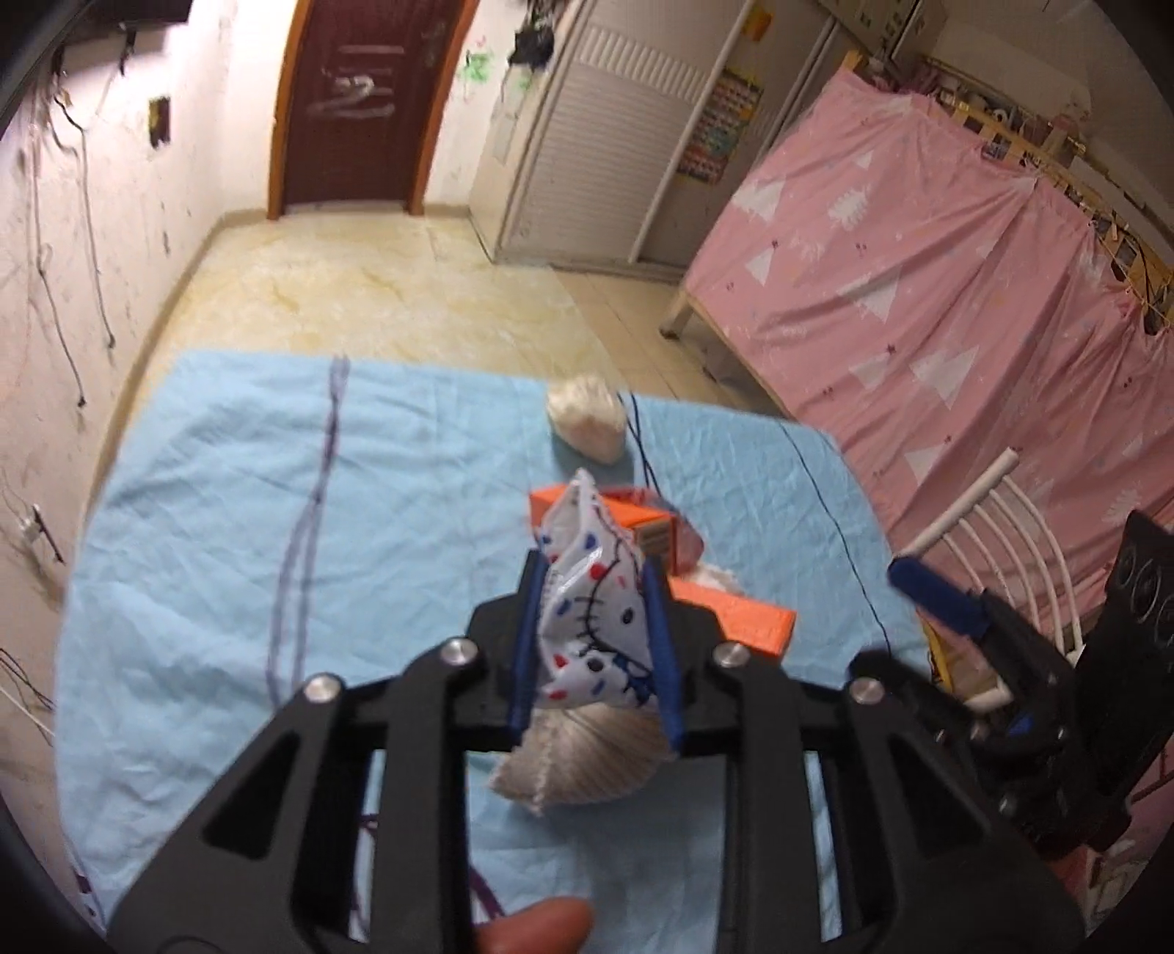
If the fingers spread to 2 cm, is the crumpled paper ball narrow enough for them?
No.
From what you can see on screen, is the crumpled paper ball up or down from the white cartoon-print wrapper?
Up.
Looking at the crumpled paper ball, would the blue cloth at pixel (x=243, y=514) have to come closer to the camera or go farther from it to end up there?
Farther.
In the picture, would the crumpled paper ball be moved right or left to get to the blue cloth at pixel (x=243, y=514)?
Left.
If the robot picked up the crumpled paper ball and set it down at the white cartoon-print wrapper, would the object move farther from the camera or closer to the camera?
Closer.
